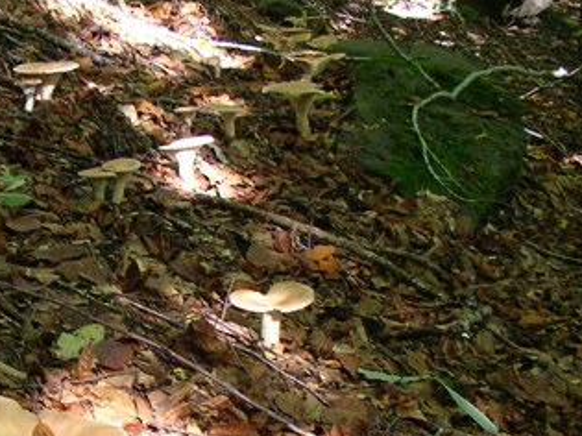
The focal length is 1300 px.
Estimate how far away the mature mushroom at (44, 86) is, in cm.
299.0
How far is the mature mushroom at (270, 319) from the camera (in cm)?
163.0
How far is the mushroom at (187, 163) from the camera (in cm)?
239.9
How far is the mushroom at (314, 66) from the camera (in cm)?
285.0
